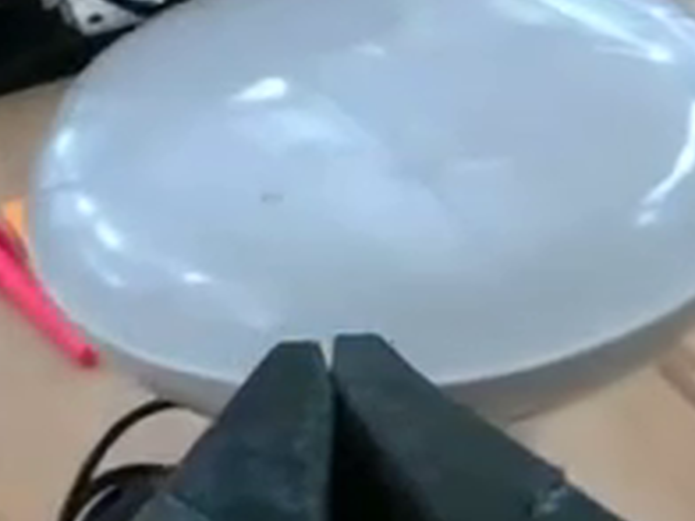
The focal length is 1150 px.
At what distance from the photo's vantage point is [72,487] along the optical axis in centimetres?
34.7

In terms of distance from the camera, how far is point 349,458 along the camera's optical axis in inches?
3.53

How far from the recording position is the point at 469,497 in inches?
2.94

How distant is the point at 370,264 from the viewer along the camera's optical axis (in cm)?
13.3

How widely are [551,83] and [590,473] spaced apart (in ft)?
0.63

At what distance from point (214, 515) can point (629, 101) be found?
0.10 metres

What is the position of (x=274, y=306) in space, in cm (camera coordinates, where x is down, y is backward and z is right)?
(0.5, -13.0, -0.8)

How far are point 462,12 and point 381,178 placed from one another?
3.8 cm

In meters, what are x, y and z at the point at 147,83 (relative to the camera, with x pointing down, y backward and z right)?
(-0.025, -0.163, -0.029)

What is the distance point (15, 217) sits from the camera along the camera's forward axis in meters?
0.49

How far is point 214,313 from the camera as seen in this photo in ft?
0.43

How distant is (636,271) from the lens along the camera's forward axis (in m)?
0.13

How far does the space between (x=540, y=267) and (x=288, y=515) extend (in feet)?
0.22

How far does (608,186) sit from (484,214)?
1.5 centimetres

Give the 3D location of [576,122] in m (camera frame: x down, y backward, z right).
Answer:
(-0.017, -0.149, 0.028)

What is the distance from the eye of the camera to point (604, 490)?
32.0 cm

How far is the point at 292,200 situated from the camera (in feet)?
0.47
